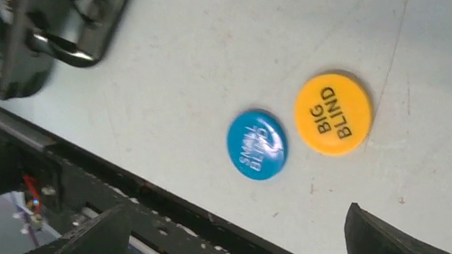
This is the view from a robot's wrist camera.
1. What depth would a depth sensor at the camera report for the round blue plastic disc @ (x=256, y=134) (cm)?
27.4 centimetres
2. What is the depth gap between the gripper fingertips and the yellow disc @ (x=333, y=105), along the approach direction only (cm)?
9.7 centimetres
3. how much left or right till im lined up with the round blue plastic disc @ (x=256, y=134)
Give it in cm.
right by 1.4 centimetres
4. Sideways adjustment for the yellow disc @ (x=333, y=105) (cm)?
right by 5.8 centimetres
